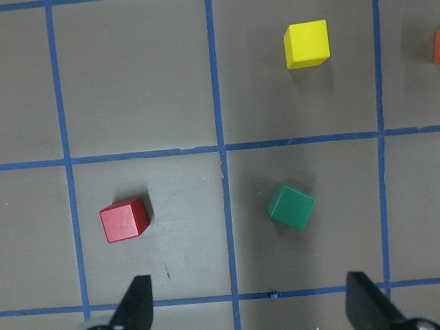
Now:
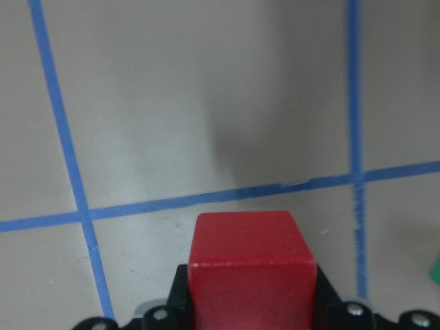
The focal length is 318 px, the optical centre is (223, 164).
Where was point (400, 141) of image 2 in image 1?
[280, 120]
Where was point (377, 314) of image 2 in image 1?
on the gripper
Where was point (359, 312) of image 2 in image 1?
on the gripper
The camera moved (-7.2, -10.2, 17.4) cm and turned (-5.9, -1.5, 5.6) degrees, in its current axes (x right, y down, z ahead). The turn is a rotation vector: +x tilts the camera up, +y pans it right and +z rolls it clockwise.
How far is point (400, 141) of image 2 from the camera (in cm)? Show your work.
Same point in image 1: (280, 120)
Lens distortion: small
Corrected for the turn = (280, 120) rotated by (5.9, 1.5, -5.6) degrees = (284, 80)
Parallax in x = 284 - 400 = -116 px
Pixels from centre = 284 - 223 = 61 px
Depth = (focal length · move right - pixels from centre · move ahead) / parallax = (318 · (-7.2) - 61 · 17.4) / (-116) = (-2289.6 - 1061.4) / (-116) = -3351 / (-116) = 28.9 cm
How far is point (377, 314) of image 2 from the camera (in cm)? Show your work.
Same point in image 1: it moves with the camera, so can't triangulate
Estimated depth ≈ 11.2 cm
